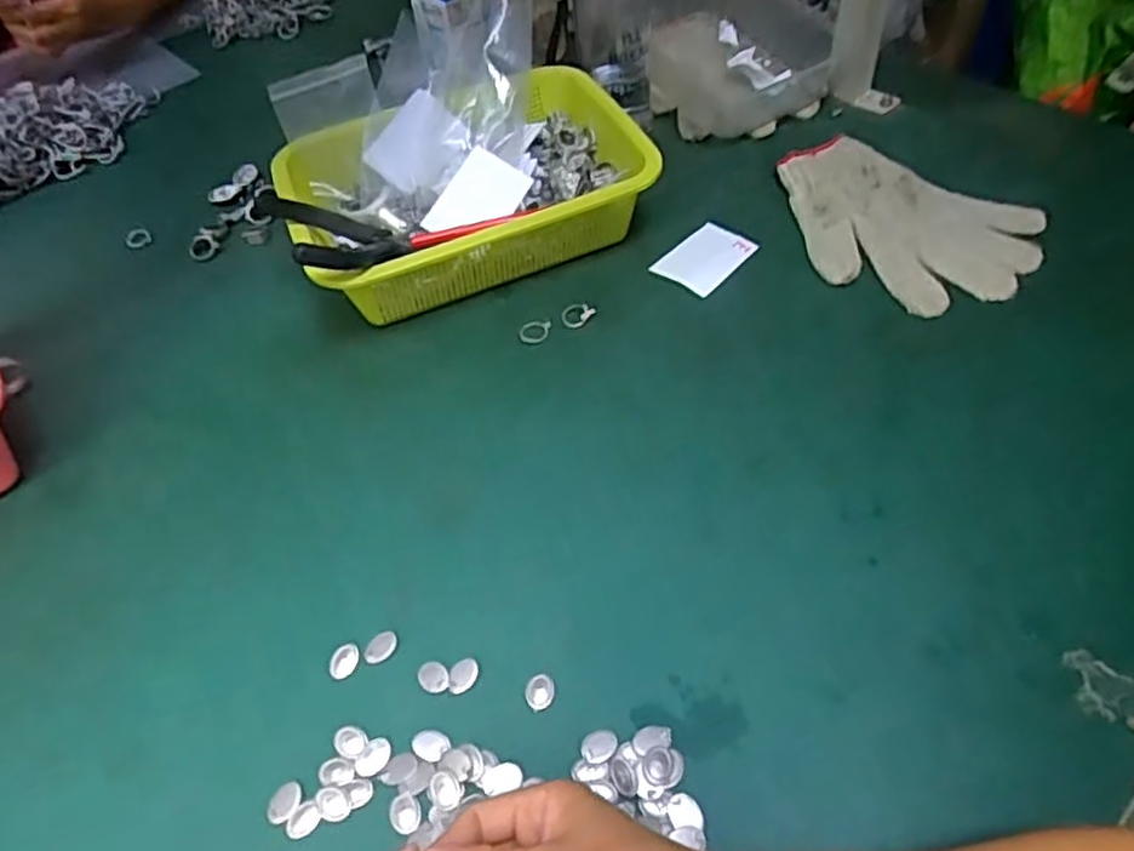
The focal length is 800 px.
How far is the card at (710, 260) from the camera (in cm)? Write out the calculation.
Edge pixels: (648, 270), (758, 246)
Real span: about 8.8 cm
Span in the image = sqrt((758 - 648)^2 + (270 - 246)^2) = 113 px
Distance from the camera = focal length * real span / span in the image = 800 * 8.8 / 113 = 62.3 cm
